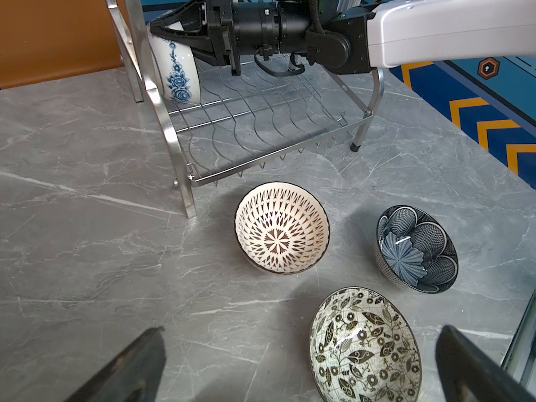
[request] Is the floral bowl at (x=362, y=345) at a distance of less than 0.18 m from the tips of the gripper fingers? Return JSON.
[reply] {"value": false}
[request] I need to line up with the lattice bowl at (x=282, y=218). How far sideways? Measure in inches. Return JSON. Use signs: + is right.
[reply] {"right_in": -1.1}
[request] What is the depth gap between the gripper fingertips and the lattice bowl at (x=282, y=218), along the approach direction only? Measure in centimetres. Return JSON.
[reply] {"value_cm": 25.7}
